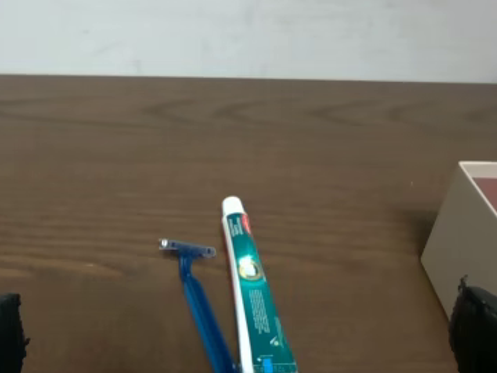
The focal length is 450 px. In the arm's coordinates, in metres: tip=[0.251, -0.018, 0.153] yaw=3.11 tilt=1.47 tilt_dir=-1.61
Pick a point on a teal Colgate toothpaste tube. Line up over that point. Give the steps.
Teal Colgate toothpaste tube: at (263, 348)
Going straight down, the gripper lands: below the picture
Gap right in the picture ≈ 0.034 m
Gap up in the picture ≈ 0.101 m
Picture right, in the arm's axes = (cos(yaw), sin(yaw)) = (cos(3.11), sin(3.11)) = (-1.000, 0.032)
Picture up, in the arm's axes = (-sin(yaw), cos(yaw)) = (-0.032, -1.000)
Move = gap right * picture right + gap up * picture up = 0.034 * (-1.000, 0.032) + 0.101 * (-0.032, -1.000) = (-0.037, -0.100) m
New position = tip + move = (0.251, -0.018) + (-0.037, -0.100) = (0.214, -0.118) m
Distance to move = sqrt((-0.037)^2 + (-0.100)^2) = 0.107 m
Lined up before moving (within 0.02 m)? 0.107 >= 0.02, so no
